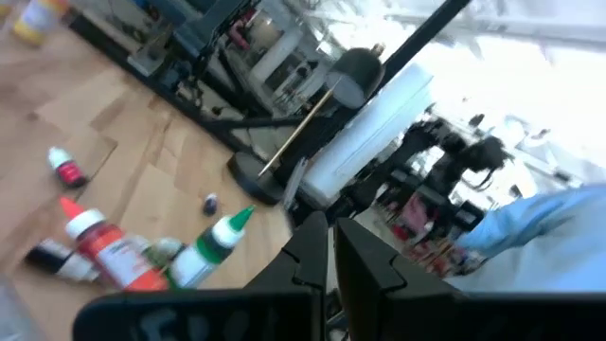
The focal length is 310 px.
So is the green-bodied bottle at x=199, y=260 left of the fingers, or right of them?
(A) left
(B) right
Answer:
A
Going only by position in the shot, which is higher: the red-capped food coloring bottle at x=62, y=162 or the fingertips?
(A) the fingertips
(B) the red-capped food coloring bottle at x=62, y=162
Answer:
B
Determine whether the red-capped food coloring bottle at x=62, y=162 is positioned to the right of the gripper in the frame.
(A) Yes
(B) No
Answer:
B
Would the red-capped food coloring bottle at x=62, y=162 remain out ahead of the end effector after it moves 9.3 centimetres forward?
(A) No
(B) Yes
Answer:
B
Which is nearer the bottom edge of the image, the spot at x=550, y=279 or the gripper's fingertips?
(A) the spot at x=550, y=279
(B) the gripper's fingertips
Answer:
A
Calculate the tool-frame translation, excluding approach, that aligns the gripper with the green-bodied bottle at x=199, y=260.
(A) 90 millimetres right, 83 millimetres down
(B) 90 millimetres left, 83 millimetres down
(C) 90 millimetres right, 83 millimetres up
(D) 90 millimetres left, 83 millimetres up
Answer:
B
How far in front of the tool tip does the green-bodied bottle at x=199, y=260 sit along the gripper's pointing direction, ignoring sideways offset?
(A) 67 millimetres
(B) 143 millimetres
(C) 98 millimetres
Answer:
C
